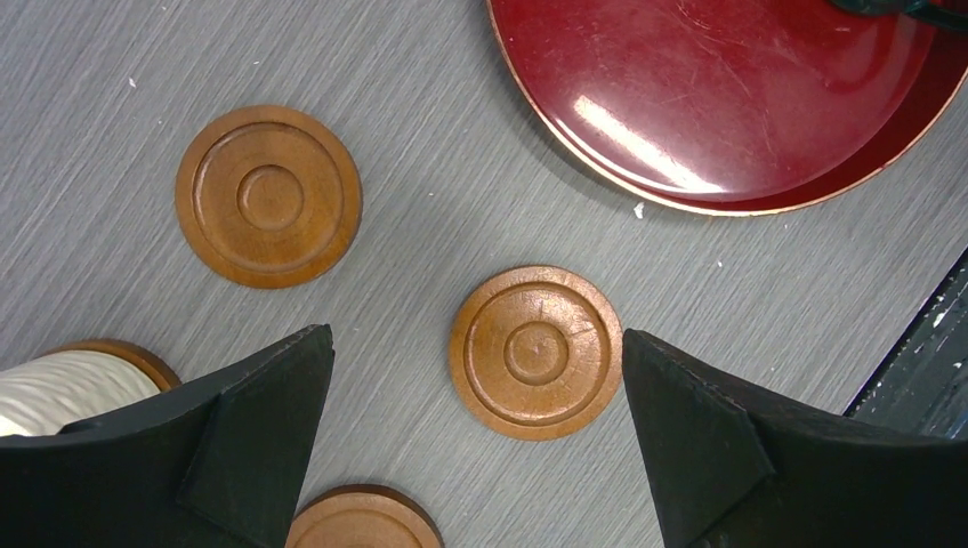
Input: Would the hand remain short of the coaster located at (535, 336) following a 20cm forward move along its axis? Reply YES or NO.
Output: NO
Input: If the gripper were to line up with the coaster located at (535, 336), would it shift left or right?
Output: right
